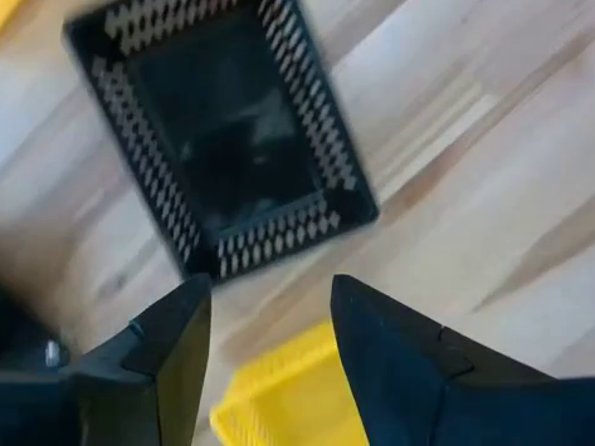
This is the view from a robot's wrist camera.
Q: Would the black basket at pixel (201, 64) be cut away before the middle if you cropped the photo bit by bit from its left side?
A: yes
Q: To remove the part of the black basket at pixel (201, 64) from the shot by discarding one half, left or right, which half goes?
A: left
